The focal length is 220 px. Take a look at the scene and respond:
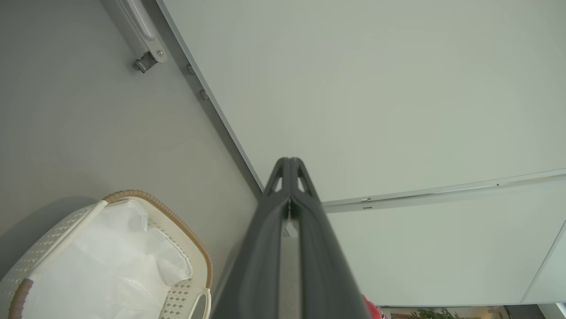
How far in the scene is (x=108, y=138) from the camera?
1.511ft

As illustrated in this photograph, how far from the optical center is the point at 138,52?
0.566 meters

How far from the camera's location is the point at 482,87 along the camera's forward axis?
551 millimetres

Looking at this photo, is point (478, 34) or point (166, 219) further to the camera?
point (478, 34)

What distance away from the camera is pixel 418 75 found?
571 mm

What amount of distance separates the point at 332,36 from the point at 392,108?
0.273 metres

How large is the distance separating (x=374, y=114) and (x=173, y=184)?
2.038 feet

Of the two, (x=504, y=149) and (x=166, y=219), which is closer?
(x=166, y=219)

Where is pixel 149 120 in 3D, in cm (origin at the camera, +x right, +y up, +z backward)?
(-35.1, 8.5, -56.4)

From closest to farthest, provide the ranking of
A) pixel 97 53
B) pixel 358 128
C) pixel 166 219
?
pixel 166 219 < pixel 97 53 < pixel 358 128

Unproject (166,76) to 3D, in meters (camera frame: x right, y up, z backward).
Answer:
(-0.350, 0.229, -0.644)

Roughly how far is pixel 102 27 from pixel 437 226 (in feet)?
4.188

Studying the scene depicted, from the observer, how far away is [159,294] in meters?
0.448

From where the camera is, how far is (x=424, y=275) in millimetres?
1063

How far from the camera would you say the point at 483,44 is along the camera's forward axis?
1.627ft

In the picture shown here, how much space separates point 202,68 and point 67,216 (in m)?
0.504

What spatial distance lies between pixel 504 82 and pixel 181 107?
0.907 m

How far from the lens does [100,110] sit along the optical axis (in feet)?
1.499

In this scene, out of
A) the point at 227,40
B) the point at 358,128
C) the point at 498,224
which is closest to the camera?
the point at 227,40

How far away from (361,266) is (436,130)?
80.4 cm

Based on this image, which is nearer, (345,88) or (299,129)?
(345,88)

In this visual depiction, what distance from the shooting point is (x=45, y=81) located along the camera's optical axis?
37.3 cm

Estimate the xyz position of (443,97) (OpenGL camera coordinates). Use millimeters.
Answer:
(448, 154, -589)
